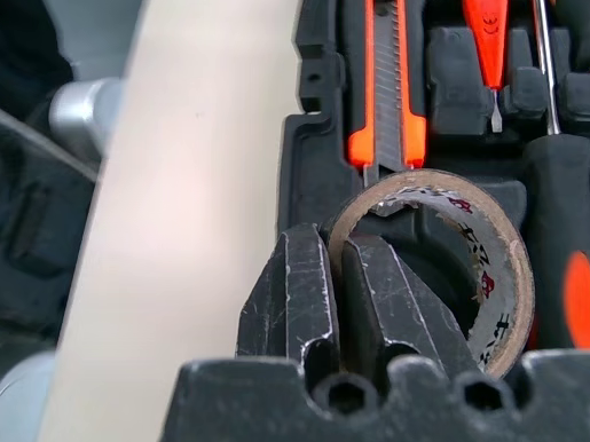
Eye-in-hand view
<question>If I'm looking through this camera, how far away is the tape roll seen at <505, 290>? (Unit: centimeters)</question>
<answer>9.8</answer>
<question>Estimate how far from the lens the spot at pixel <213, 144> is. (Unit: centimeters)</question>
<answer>19.9</answer>
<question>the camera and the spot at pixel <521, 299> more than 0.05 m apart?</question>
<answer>Yes</answer>
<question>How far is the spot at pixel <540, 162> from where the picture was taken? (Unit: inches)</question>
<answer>5.9</answer>
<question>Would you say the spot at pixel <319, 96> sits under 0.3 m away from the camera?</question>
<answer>Yes</answer>
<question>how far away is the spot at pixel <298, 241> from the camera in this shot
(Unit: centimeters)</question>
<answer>8.5</answer>
